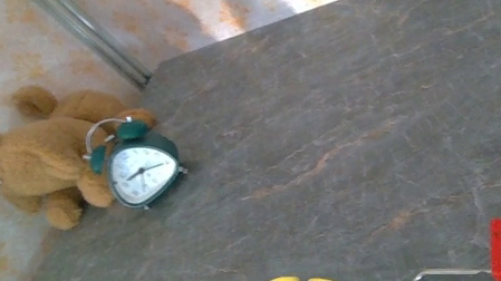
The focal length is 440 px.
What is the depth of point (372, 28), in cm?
52.8
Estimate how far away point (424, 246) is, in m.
0.325
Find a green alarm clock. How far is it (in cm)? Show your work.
Pixel: (142, 163)
Opposite edges: (108, 178), (157, 133)
Size in pixels = sqrt((157 - 108)**2 + (178 - 133)**2) = 67 px
True size ~ 7.8 cm
Distance from the camera = focal length * true size / size in pixels = 440 * 7.8 / 67 = 51.2 cm
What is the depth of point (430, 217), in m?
0.336
